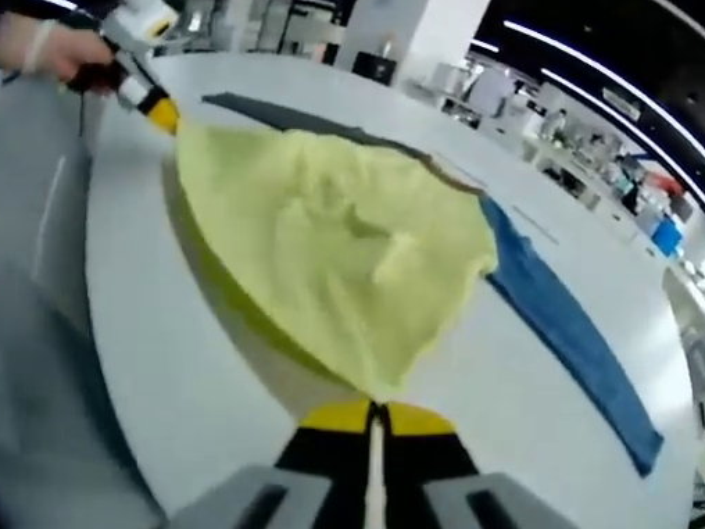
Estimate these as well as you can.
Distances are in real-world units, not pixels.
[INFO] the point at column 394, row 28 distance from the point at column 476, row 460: 326.0 centimeters
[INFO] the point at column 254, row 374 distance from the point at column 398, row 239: 16.3 centimeters
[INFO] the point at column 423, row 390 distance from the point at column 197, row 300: 15.6 centimeters
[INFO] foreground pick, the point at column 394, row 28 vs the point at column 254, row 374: the point at column 254, row 374
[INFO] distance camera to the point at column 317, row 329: 17.4 centimeters
